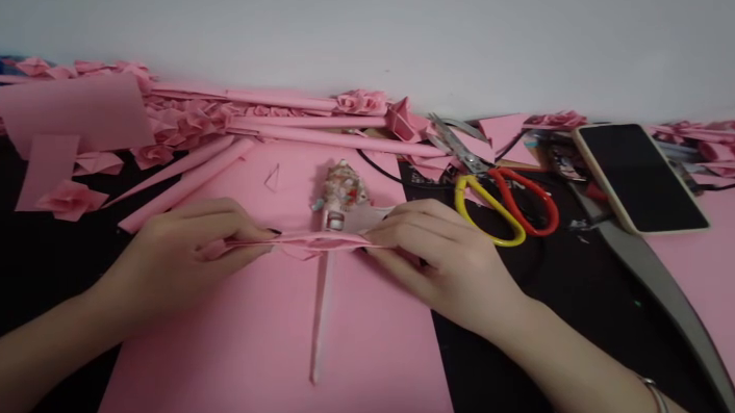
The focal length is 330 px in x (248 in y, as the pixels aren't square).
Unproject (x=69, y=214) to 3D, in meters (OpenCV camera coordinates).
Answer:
(-0.239, 0.011, 0.241)

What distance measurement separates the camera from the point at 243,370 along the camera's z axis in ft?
0.796

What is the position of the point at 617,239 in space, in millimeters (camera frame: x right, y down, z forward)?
(252, 40, 395)

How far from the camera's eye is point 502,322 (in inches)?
9.35

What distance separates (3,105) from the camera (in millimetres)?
223

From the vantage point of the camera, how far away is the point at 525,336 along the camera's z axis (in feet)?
0.798

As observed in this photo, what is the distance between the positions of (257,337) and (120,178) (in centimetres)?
21.6

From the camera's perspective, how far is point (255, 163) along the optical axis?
0.316 metres

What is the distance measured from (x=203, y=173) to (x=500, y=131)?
360mm

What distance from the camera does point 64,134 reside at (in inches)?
9.60

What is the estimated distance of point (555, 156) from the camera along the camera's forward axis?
43.7cm

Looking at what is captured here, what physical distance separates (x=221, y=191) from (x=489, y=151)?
315mm

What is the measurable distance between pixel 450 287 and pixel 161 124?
0.283 m

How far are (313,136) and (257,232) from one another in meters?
0.181

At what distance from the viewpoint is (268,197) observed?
12.00 inches

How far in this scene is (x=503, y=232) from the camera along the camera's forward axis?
363mm

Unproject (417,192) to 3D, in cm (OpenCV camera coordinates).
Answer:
(5.1, -2.2, 36.0)
